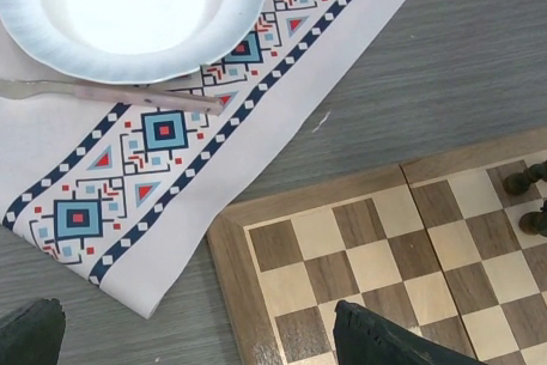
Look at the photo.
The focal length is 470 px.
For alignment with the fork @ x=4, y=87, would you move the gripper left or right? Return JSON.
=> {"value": "left"}
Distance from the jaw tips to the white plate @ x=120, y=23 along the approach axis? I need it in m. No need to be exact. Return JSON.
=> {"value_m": 0.30}
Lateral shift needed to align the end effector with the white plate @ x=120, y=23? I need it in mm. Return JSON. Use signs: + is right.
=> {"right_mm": -64}
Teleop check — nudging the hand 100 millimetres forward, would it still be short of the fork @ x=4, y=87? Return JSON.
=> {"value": true}
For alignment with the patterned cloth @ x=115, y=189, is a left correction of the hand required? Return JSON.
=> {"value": true}
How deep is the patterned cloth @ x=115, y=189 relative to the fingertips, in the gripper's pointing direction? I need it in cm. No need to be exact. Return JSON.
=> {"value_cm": 18}
